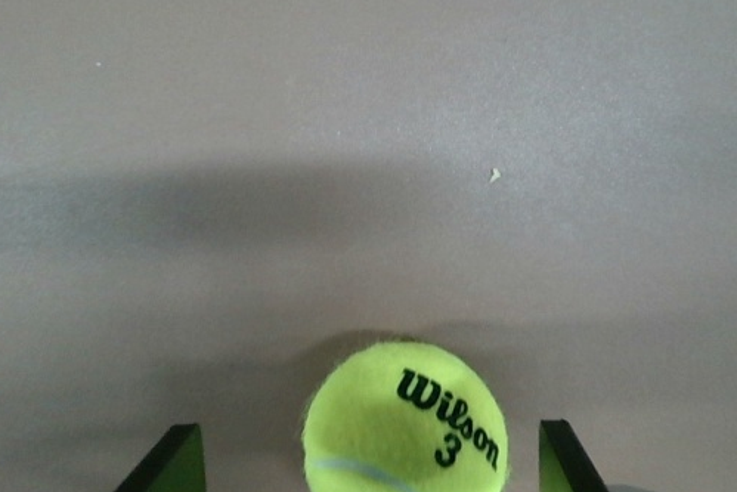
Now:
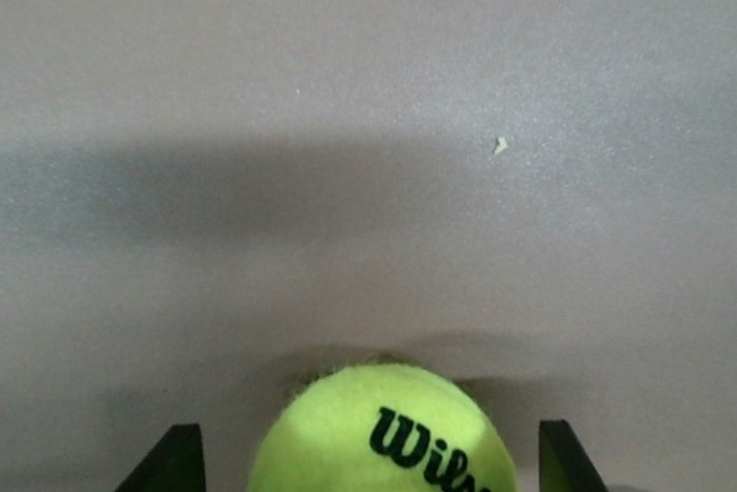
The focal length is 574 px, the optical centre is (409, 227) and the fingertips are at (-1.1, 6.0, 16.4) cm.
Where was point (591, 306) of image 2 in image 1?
[567, 301]
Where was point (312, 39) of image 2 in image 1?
[350, 93]
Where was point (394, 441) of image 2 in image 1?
[415, 392]
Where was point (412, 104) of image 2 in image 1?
[426, 143]
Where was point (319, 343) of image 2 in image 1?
[353, 326]
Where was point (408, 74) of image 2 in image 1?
[423, 120]
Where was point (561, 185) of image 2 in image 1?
[542, 205]
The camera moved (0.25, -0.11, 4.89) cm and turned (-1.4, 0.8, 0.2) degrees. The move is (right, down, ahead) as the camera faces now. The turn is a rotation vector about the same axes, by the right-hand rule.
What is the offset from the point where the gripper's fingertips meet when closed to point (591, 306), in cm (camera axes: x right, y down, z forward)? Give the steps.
Same point in image 1: (567, 301)
Lens distortion: small
Corrected for the turn = (567, 301) rotated by (1.4, -0.8, -0.2) degrees = (558, 286)
Disparity in x = 558 - 591 = -33 px
Pixels from centre = 558 - 409 = 149 px
Depth = (focal length · move right - pixels from centre · move ahead) / disparity = (574 · 0.25 - 149 · 4.89) / (-33) = (143.5 - 728.61) / (-33) = -585.11 / (-33) = 17.7 cm
Right of the camera = (x - centre x) · depth / focal length = (591 - 409) · 17.7 / 574 = 5.6 cm
Down from the camera = (y - centre y) · depth / focal length = (306 - 227) · 17.7 / 574 = 2.4 cm
From the fingertips = (right, down, depth) - fingertips = (5.6, 2.4, 17.7) - (-1.1, 6.0, 16.4) = (6.7, -3.6, 1.3) cm
Between the fingers? no
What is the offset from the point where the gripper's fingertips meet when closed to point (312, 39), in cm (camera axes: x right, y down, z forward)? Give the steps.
Same point in image 1: (350, 93)
Lens distortion: small
Corrected for the turn = (350, 93) rotated by (1.4, -0.8, -0.2) degrees = (341, 78)
Disparity in y = 78 - 39 = 39 px
Pixels from centre = 78 - 227 = -149 px
Depth = (focal length · move down - pixels from centre · move ahead) / disparity = (574 · (-0.11) - (-149) · 4.89) / 39 = (-63.14 - (-728.61)) / 39 = 665.47 / 39 = 17.1 cm
Right of the camera = (x - centre x) · depth / focal length = (312 - 409) · 17.1 / 574 = -2.9 cm
Down from the camera = (y - centre y) · depth / focal length = (39 - 227) · 17.1 / 574 = -5.6 cm
From the fingertips = (right, down, depth) - fingertips = (-2.9, -5.6, 17.1) - (-1.1, 6.0, 16.4) = (-1.8, -11.6, 0.7) cm
Between the fingers? no
